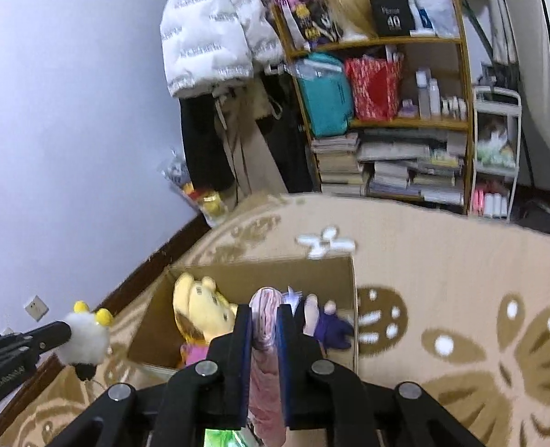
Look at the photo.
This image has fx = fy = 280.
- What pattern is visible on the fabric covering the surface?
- The fabric bears a pattern of large flowers in brown and white on a beige background.
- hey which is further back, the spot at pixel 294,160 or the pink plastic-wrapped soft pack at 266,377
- the spot at pixel 294,160
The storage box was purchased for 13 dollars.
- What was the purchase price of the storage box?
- 13 dollars
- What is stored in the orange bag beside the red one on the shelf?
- The bag beside it is teal; its contents are not visible.
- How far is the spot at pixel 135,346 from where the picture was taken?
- approximately 27.5 cm
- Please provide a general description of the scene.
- An open box containing soft toys rests on a fabric-covered surface, with a black gripper in the foreground. Behind it, a wooden shelving unit holds bags, bottles and stacks of papers or books. Clothing, including a white puffy jacket, hangs beside the shelves.
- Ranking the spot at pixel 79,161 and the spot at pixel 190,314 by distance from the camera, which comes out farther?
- the spot at pixel 79,161
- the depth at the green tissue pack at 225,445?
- approximately 21.9 cm
